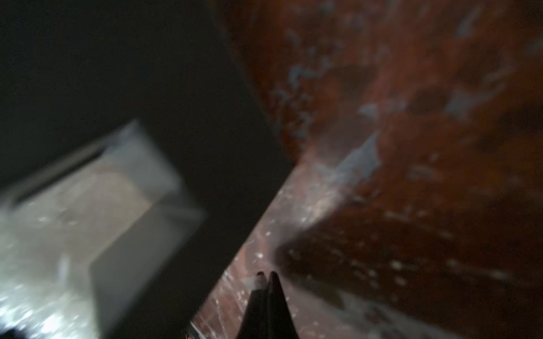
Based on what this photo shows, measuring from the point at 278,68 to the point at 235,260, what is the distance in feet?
0.387

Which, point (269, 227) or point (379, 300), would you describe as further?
point (269, 227)

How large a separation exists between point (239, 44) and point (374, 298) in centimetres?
9.2

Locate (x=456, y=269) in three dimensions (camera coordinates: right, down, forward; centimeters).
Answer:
(4.6, 2.2, 4.6)

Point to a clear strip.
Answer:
(308, 205)

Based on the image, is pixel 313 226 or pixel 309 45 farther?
pixel 313 226

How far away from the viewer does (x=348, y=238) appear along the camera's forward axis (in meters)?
0.063

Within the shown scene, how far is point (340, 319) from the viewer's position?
83mm

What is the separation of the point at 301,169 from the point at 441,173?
35 millimetres

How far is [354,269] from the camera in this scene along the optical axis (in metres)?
0.066

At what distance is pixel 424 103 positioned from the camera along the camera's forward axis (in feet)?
0.125

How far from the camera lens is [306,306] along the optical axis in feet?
0.315

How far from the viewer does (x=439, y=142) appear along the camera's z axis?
0.127 feet

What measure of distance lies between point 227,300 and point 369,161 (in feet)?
0.629

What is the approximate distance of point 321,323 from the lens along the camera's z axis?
93mm

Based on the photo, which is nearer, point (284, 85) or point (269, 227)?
point (284, 85)

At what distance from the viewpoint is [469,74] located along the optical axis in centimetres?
3.3

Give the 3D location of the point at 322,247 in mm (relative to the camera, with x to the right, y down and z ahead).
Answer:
(22, 27, 72)
